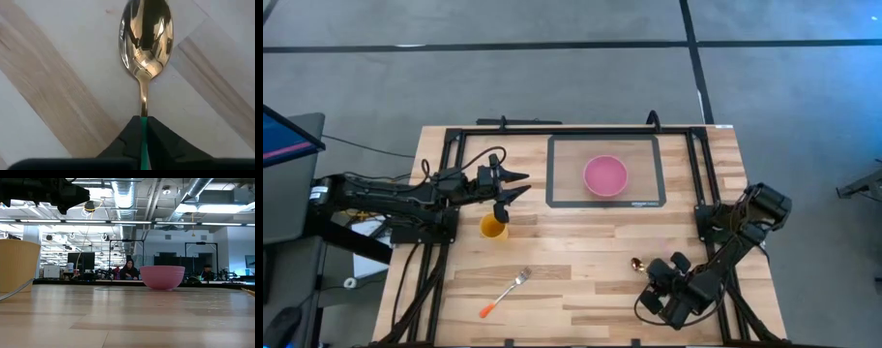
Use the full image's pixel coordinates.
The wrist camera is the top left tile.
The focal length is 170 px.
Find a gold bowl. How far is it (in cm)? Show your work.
Pixel: (146, 36)
Endpoints: (121, 58), (169, 58)
Apparent size = 169 − 121 = 48 px
Real size ≈ 2.9 cm
Depth = focal length × real size ÷ apparent size = 170 × 2.9 ÷ 48 = 10.3 cm
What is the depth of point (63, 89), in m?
0.115
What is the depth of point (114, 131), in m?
0.112
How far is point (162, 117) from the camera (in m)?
0.111
